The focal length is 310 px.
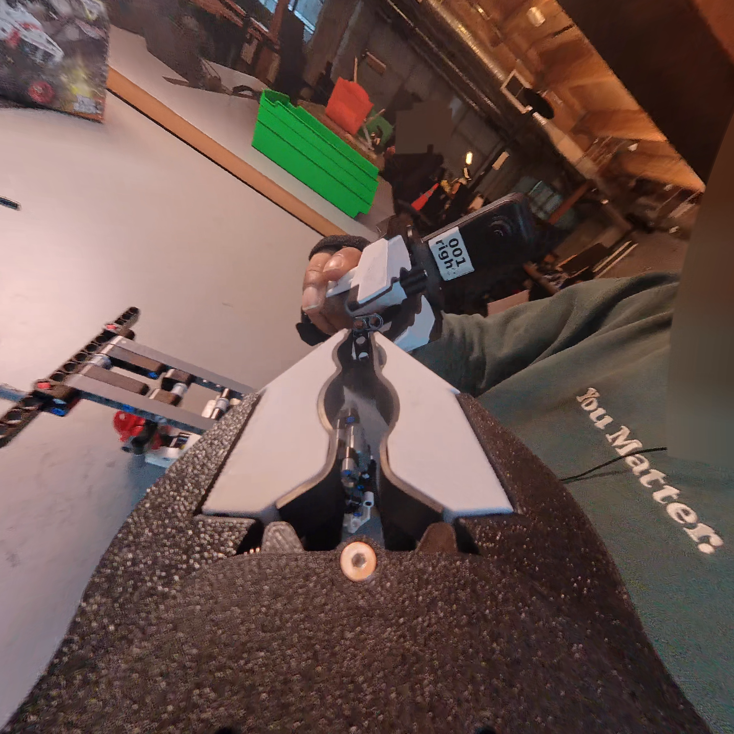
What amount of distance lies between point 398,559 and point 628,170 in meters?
7.025

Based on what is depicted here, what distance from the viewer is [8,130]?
331 mm

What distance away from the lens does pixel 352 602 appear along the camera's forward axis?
0.048 metres

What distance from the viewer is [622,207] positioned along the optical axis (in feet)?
16.306

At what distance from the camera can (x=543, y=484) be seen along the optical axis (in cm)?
7.0

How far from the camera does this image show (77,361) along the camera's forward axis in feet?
0.524

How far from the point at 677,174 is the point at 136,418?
648.0 cm

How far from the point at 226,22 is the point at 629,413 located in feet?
6.209

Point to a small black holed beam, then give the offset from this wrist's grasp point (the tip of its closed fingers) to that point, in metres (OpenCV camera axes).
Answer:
(362, 345), offset (-0.002, 0.005, -0.009)

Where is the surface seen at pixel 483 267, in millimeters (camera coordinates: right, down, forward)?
(97, -83, 256)

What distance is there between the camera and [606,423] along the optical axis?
0.246 metres

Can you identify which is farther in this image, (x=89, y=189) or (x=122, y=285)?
(x=89, y=189)

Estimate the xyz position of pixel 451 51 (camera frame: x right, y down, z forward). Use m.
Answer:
(1.242, -4.645, 4.538)

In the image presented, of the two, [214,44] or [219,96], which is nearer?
[219,96]

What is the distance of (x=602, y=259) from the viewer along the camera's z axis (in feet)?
10.920

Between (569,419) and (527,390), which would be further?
(527,390)

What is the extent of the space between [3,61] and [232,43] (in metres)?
1.929

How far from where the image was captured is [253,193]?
1.950 ft
